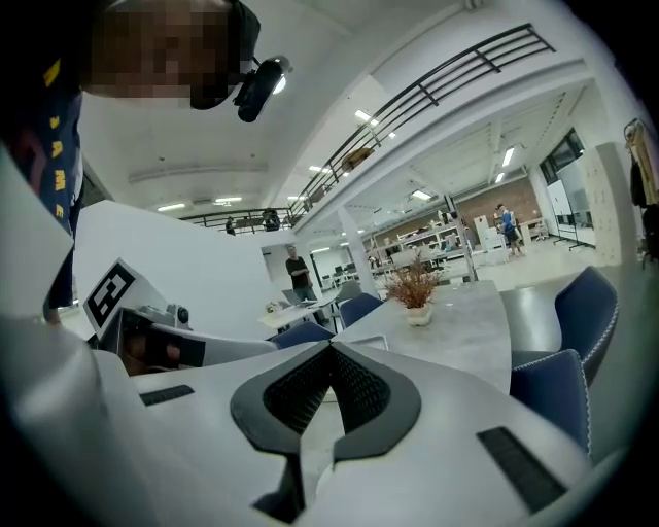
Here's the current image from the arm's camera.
Operator: How far is the surface at (213, 159) from where the picture was taken?
Robot: 12.2 feet
Operator: How far from the camera would you say the surface at (281, 177) is?
Robot: 16.7 feet
Operator: In this picture, how far from the camera is the surface at (313, 170)?
Robot: 18.6 feet
Operator: Range to the surface at (384, 152)?
Robot: 6.7 feet
Operator: Estimate the camera's range to the surface at (361, 304).
Robot: 3.3 feet
